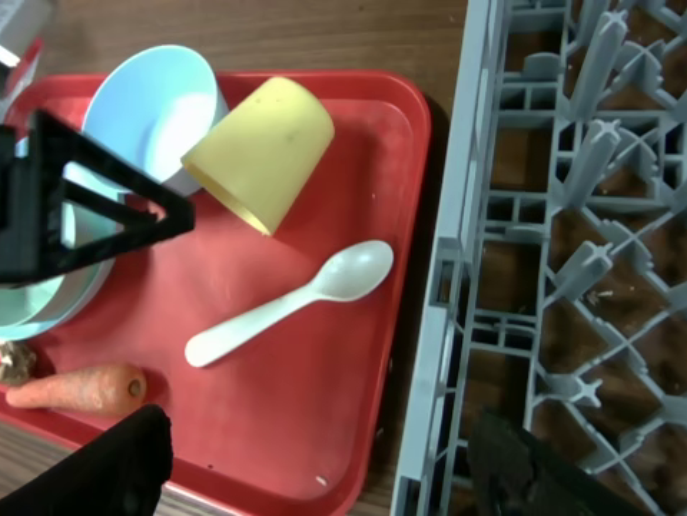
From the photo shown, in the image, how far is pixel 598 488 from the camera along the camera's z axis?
0.210 feet

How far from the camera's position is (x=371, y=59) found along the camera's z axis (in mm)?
345

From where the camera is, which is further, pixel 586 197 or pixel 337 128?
pixel 337 128

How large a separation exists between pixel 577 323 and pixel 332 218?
0.160 metres

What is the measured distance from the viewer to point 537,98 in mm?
291

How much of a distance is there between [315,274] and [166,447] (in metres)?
0.222

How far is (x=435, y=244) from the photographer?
7.75 inches

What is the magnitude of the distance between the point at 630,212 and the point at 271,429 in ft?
0.811

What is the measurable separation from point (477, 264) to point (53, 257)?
214 mm

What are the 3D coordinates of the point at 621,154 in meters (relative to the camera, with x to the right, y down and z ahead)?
(0.145, -0.054, 0.250)

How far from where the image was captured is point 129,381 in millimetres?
307

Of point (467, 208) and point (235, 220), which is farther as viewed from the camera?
point (235, 220)

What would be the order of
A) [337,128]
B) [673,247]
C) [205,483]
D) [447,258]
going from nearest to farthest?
[447,258], [673,247], [205,483], [337,128]

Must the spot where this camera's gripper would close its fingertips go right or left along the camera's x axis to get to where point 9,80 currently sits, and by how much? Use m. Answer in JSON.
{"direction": "left", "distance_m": 0.138}

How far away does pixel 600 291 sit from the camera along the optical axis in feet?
0.869

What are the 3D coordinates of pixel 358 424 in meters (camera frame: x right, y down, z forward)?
(0.009, 0.100, 0.280)

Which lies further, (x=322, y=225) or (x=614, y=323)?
(x=322, y=225)

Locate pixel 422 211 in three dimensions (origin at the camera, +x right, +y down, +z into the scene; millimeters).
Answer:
(51, -30, 304)

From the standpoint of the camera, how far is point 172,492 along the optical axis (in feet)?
0.989

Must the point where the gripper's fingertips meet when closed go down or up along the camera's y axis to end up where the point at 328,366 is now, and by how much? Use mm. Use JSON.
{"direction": "down", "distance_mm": 34}

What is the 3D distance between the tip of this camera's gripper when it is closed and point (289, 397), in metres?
0.212

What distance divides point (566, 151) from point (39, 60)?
500mm

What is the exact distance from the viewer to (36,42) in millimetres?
202

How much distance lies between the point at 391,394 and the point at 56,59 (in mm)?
460

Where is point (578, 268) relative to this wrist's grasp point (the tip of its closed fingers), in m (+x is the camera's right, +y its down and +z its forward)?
(0.102, -0.030, 0.101)

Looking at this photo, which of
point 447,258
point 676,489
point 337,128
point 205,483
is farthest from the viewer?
point 337,128

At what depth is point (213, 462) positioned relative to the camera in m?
0.301
